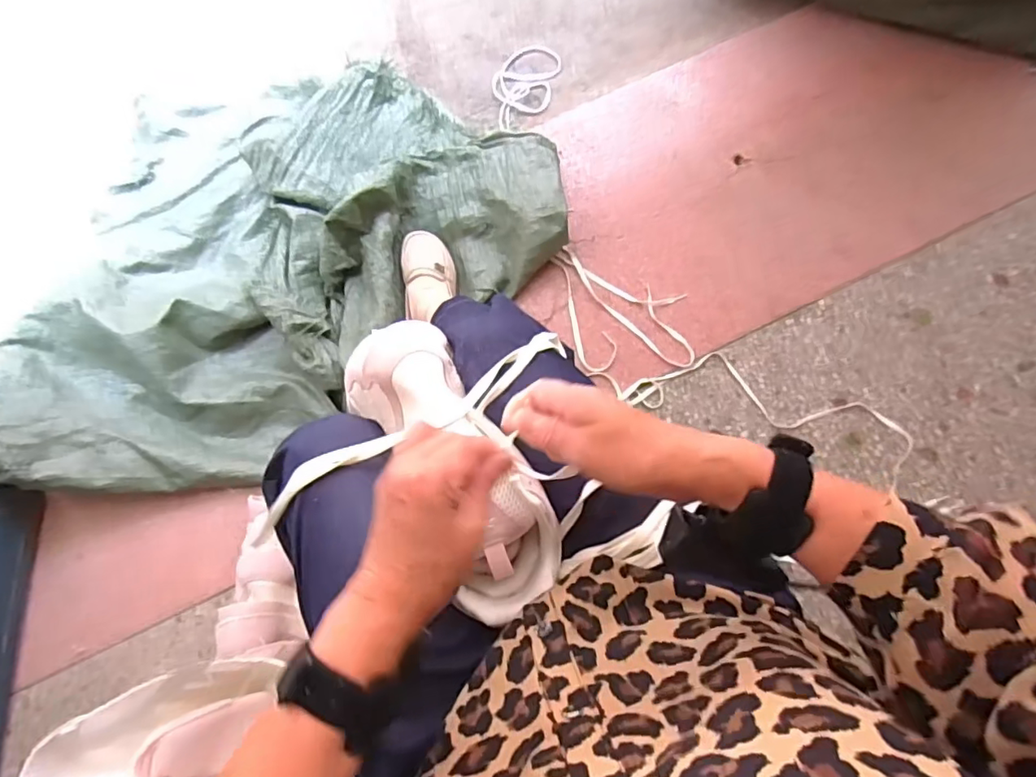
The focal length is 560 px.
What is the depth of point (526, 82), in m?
1.02
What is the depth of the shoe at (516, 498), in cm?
47.4
